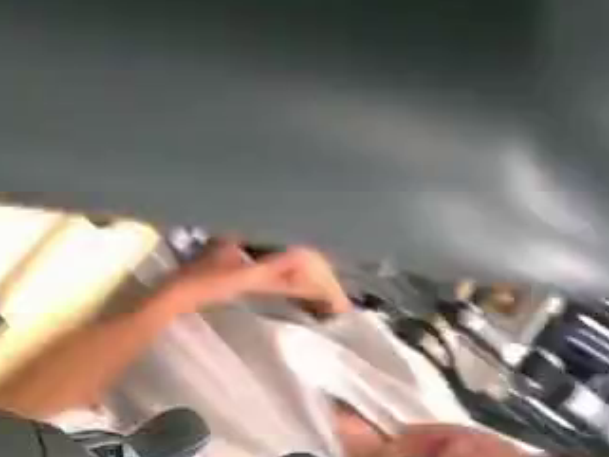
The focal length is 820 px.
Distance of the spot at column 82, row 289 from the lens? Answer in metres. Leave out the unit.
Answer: 0.686
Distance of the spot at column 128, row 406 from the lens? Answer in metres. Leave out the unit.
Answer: 0.722
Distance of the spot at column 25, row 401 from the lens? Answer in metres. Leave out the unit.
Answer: 0.650
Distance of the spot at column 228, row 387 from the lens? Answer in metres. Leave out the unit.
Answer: 0.754
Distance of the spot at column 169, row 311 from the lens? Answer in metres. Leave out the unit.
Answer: 0.740
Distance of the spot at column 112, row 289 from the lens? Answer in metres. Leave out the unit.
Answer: 0.727
